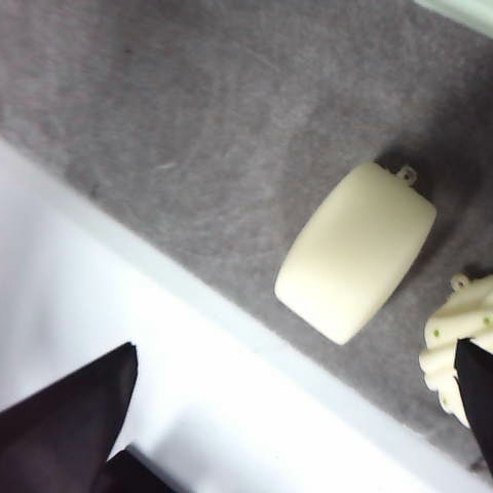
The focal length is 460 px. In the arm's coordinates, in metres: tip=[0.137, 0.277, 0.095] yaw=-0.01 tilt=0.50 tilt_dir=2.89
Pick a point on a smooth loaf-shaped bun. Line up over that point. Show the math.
Smooth loaf-shaped bun: at (359, 243)
Where the gripper would land: (347, 312)
Offset right in the picture ≈ 0.003 m
Offset up in the picture ≈ 0.022 m
Picture right, in the arm's axes = (cos(yaw), sin(yaw)) = (cos(-0.01), sin(-0.01)) = (1.000, -0.010)
Picture up, in the arm's axes = (-sin(yaw), cos(yaw)) = (0.010, 1.000)
Move = offset right * picture right + offset up * picture up = 0.003 * (1.000, -0.010) + 0.022 * (0.010, 1.000) = (0.003, 0.022) m
Goal = tip + move = (0.137, 0.277) + (0.003, 0.022) = (0.140, 0.299) m
Length of the move = sqrt(0.003^2 + 0.022^2) = 0.022 m
Lined up before the move (within 0.02 m)? 0.022 >= 0.02, so no
